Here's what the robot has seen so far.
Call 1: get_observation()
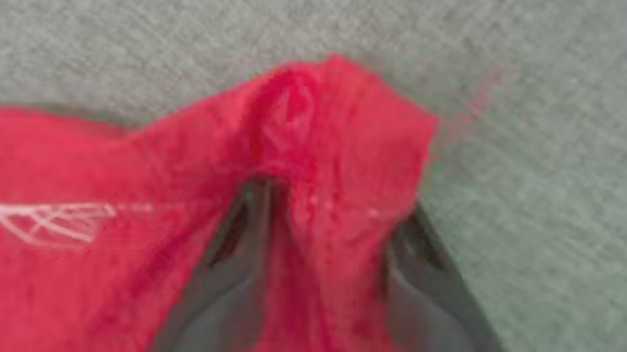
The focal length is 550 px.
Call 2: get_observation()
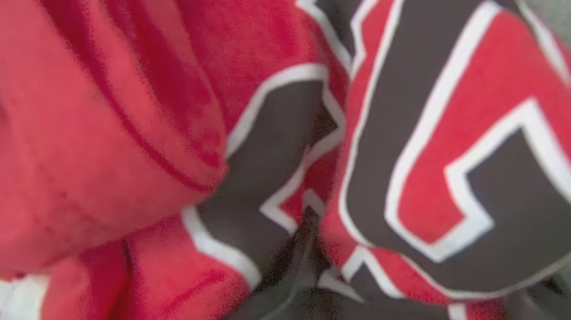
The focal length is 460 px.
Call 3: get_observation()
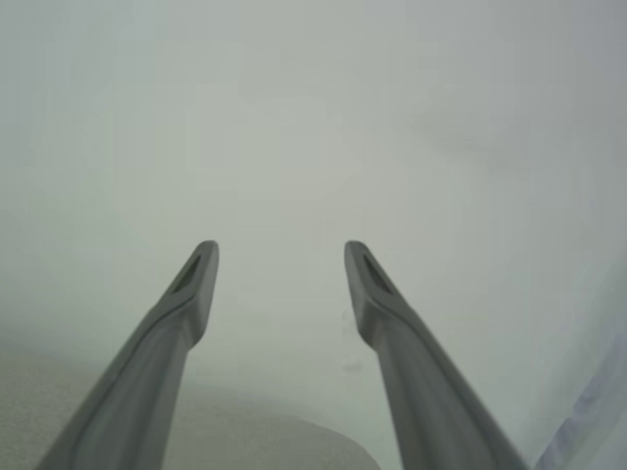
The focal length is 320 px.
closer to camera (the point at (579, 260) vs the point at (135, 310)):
The point at (135, 310)
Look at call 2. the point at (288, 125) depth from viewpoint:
9 cm
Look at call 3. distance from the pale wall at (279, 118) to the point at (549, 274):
57 cm
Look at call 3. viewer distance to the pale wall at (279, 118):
48 cm
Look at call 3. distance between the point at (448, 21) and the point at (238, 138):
36 cm
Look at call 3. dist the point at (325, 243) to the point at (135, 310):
34 cm
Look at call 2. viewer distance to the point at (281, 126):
9 cm
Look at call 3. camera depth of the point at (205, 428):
37 cm
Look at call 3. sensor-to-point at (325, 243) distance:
55 cm
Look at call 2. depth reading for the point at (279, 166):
10 cm
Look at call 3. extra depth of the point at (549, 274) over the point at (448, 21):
15 cm
